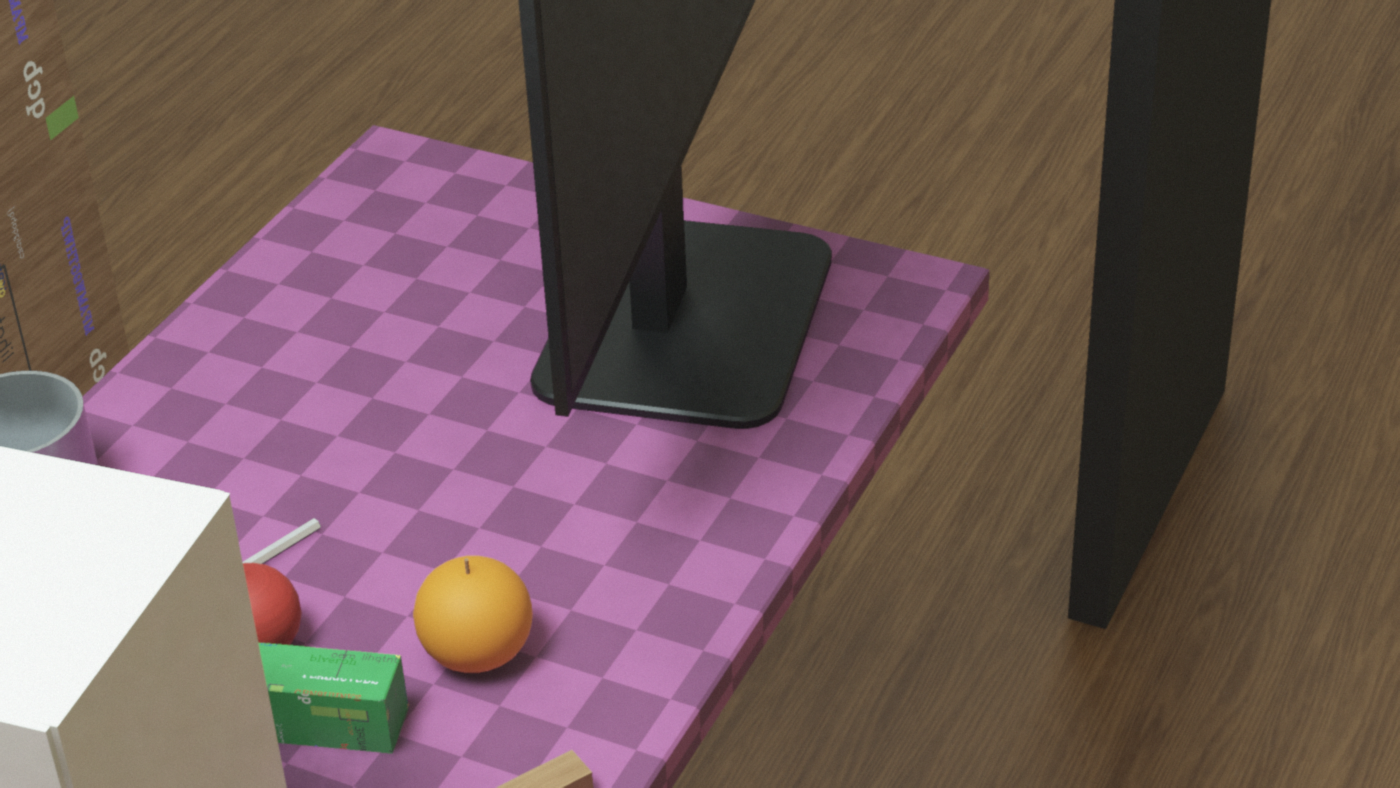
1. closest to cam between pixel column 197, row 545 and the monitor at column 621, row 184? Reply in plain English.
Pixel column 197, row 545 sits closer.
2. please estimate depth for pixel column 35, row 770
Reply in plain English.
I'd estimate 105 cm.
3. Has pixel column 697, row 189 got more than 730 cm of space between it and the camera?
no
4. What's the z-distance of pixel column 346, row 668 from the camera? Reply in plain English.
Roughly 139 cm from the viewpoint.
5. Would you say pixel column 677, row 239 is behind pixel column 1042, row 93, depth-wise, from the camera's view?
no
